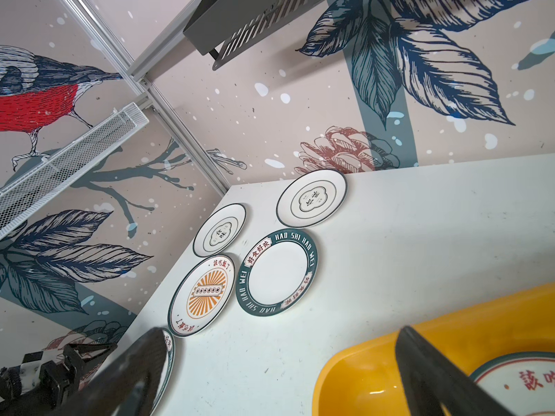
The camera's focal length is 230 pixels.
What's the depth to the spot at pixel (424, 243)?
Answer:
360 mm
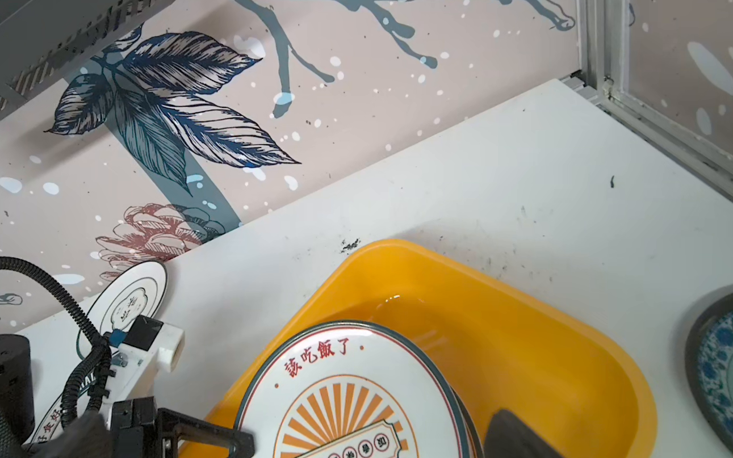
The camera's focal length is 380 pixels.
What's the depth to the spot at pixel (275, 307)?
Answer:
486 mm
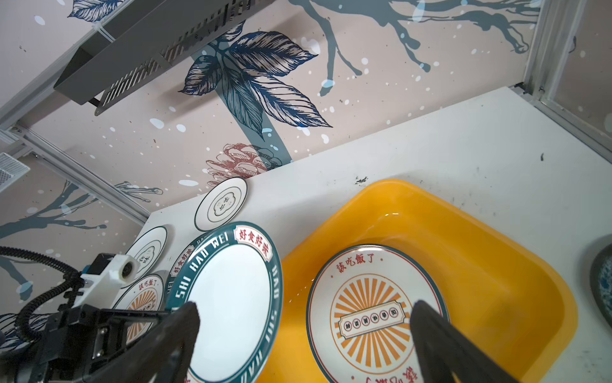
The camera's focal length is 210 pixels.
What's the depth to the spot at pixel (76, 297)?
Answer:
274 mm
